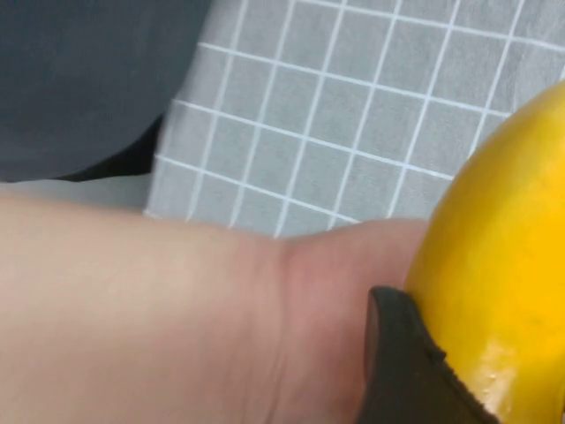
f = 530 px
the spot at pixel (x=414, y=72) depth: 40.2 centimeters
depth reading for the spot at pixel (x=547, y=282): 9.0 centimeters
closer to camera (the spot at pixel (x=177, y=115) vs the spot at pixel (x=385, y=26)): The spot at pixel (x=385, y=26)
